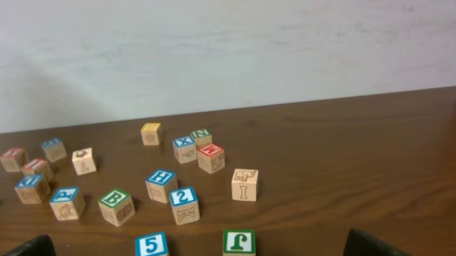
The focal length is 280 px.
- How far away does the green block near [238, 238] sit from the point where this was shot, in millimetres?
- Looks like 272 mm.
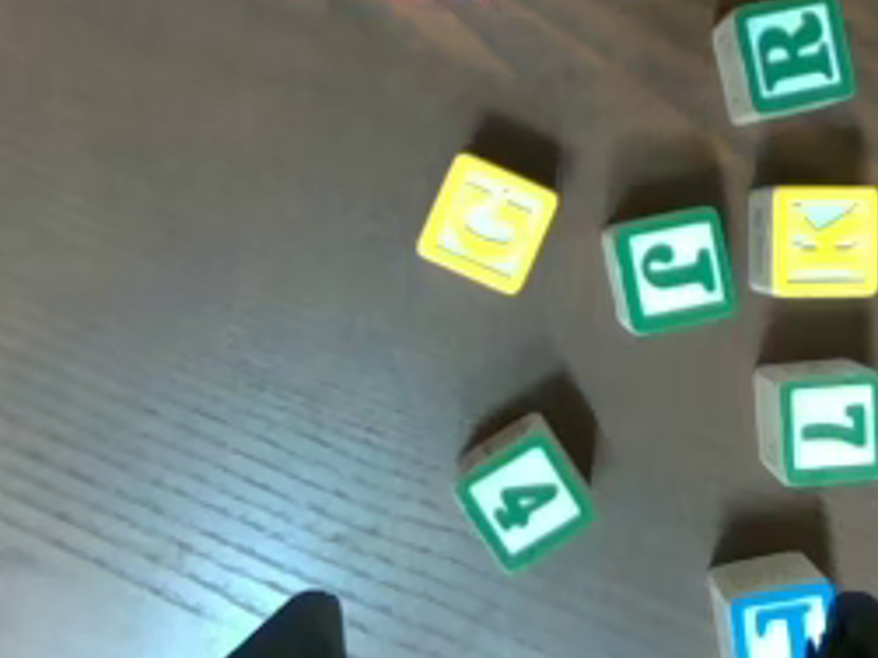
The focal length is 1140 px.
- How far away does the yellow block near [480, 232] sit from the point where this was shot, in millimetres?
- Looks like 306 mm.
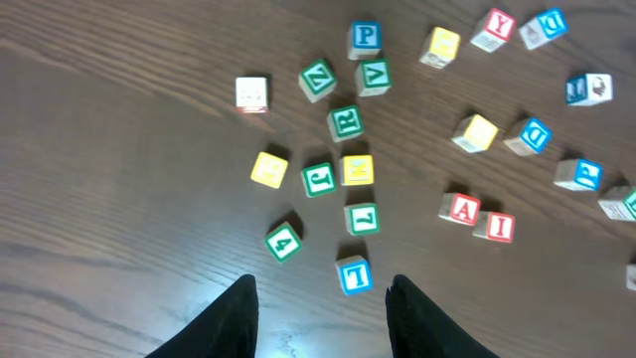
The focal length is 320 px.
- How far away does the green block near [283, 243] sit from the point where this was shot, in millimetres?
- Looks like 328 mm.
